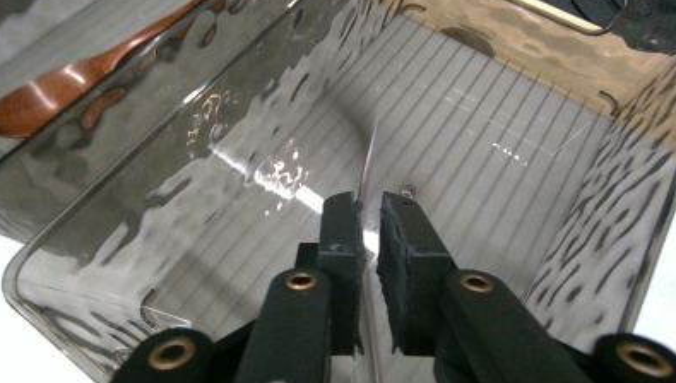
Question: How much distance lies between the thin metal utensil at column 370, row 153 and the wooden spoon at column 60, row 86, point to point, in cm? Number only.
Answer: 17.9

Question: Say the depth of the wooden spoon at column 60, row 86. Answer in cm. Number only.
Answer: 20.6

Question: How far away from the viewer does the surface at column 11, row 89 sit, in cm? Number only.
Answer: 22.3

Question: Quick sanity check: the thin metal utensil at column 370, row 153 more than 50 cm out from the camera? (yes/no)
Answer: no

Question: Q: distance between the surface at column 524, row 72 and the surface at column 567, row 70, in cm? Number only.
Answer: 2.3

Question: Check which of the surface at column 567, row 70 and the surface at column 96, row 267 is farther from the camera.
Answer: surface at column 567, row 70

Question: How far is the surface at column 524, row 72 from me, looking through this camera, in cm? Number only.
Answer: 23.5

